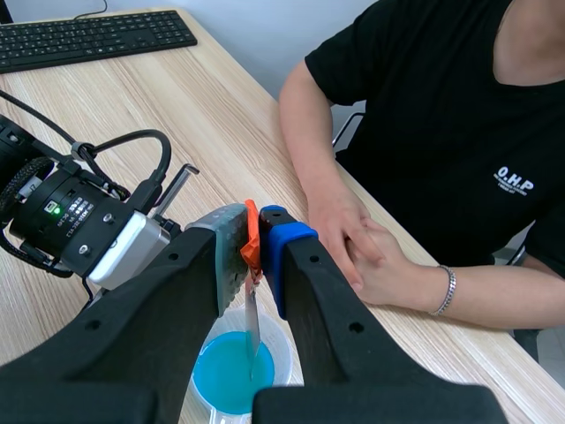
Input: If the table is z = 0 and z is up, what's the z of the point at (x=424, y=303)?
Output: approx. 1.3 in
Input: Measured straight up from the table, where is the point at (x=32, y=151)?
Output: approx. 8.6 in
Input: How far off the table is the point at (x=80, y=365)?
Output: approx. 13.7 in
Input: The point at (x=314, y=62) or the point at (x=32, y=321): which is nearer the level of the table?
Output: the point at (x=32, y=321)
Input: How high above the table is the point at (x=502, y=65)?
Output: approx. 9.1 in
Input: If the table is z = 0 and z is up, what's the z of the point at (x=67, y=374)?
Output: approx. 13.7 in
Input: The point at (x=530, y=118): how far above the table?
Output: approx. 7.8 in
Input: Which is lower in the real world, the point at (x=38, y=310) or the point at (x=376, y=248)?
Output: the point at (x=38, y=310)
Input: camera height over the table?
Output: approx. 16.2 in
